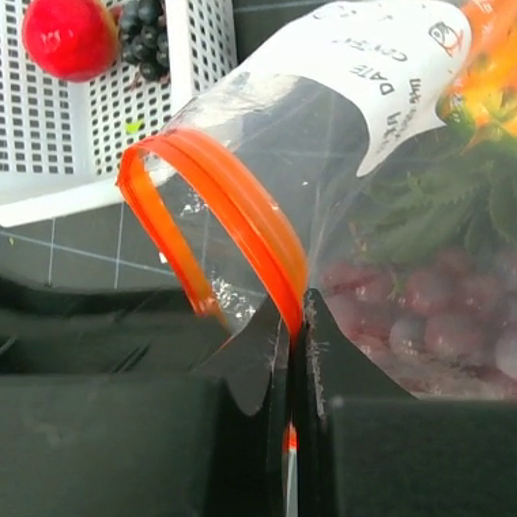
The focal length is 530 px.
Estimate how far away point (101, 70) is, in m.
0.459
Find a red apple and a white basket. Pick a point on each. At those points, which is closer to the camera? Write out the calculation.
Red apple: at (71, 29), depth ≈ 42.2 cm
White basket: at (40, 142), depth ≈ 47.9 cm
Depths: 42.2 < 47.9
Answer: red apple
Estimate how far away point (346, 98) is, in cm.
15.6
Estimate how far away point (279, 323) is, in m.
0.111
